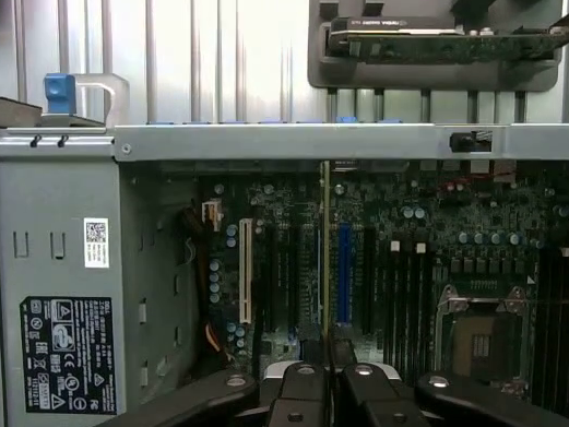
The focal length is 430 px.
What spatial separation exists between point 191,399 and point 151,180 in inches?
7.48

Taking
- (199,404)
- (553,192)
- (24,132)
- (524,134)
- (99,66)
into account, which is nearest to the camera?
(199,404)

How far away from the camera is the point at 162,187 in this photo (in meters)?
0.282

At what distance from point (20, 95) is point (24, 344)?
0.256 metres

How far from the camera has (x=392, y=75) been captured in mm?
358

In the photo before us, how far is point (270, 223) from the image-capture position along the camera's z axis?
0.362m

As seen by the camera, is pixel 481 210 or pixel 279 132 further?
pixel 481 210

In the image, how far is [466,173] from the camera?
0.330m

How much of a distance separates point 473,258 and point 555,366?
0.115 m

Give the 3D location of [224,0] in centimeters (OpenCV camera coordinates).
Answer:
(-5.2, -18.3, 36.7)

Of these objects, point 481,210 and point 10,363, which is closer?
point 10,363

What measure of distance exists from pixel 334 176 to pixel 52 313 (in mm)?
224

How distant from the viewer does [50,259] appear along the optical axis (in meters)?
0.226

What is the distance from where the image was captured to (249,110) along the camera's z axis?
0.372 m

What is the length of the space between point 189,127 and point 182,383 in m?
0.209

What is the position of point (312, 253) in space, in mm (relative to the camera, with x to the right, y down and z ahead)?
(24, 34, 362)

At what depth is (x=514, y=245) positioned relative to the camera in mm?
347

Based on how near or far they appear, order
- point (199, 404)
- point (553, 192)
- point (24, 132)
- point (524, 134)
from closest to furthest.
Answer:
point (199, 404) → point (524, 134) → point (24, 132) → point (553, 192)

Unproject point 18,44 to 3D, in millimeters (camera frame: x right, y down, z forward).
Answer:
(-238, -151, 384)

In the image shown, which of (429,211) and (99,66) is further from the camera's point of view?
(99,66)

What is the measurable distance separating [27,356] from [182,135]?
145mm

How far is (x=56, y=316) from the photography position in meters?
0.228

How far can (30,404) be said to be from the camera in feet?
0.766
